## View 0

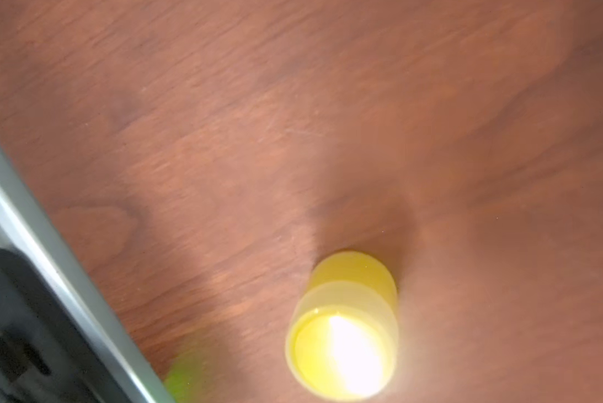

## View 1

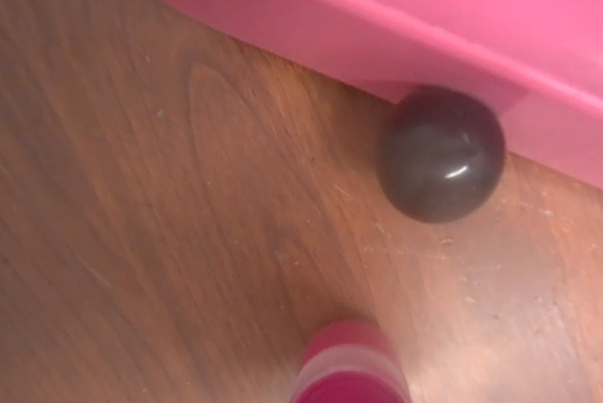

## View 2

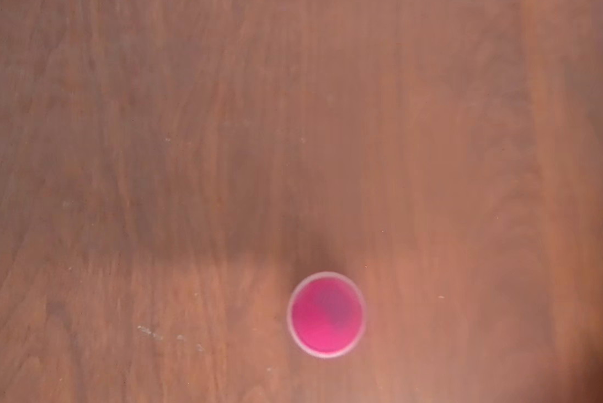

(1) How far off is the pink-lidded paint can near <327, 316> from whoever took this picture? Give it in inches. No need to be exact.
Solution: Roughly 6 inches.
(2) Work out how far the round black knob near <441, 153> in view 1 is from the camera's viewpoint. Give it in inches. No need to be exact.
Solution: 3 inches.
